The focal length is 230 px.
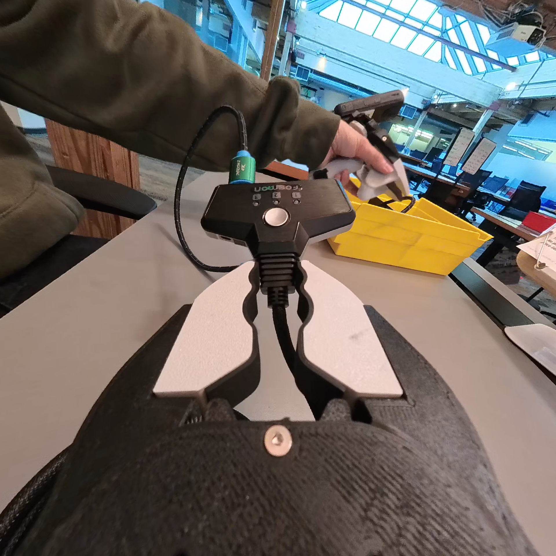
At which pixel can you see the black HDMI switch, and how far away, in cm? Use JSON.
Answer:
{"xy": [276, 210], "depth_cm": 14.8}

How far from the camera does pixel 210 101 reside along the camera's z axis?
0.948ft

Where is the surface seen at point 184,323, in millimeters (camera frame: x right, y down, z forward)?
(-34, 17, 85)

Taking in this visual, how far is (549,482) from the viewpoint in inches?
7.54

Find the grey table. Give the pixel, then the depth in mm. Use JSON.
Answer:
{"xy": [90, 301], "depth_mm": 206}

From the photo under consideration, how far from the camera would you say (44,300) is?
19.4 centimetres

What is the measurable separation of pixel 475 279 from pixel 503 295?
0.183 feet

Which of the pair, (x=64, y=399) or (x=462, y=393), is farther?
(x=462, y=393)

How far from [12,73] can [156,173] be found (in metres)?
2.629

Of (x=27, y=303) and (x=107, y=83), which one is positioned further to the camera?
(x=107, y=83)

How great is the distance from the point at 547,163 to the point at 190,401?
7667 millimetres

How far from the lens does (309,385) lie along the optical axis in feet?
0.240

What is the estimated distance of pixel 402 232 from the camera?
15.63 inches

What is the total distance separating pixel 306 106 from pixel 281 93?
1.82 inches

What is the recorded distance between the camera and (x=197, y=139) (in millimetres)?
233

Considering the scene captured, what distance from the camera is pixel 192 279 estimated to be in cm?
26.5

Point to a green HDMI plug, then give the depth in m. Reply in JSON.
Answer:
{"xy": [242, 168], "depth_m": 0.175}

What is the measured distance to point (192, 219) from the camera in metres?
0.381

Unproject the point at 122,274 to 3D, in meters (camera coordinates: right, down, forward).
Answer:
(-0.161, -0.003, 0.242)

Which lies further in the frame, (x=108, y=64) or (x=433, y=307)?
(x=433, y=307)
